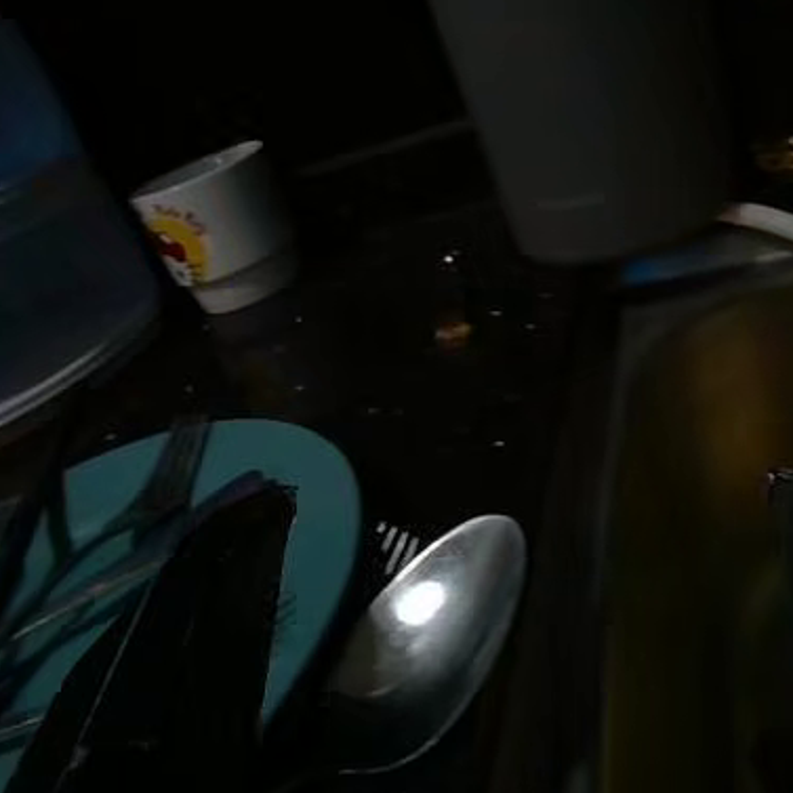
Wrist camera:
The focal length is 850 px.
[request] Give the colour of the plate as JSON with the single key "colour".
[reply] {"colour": "teal"}
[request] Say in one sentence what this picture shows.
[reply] A dimly lit dark surface holds a teal plate with cutlery on it, a shiny spoon, a small white cup and some other containers.
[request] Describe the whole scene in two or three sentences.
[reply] The photo is very dark and shows a cluttered, dark, shiny surface. A teal plate with cutlery lies at the lower left beside a metal spoon that reflects a bright light, and a small white cup with a printed design stands above them. A grey container is at the top, with a bluish container at the left edge and a dim, yellowish-brown object on the right.
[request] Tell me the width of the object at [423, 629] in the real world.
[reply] Approx. 1.2 inches
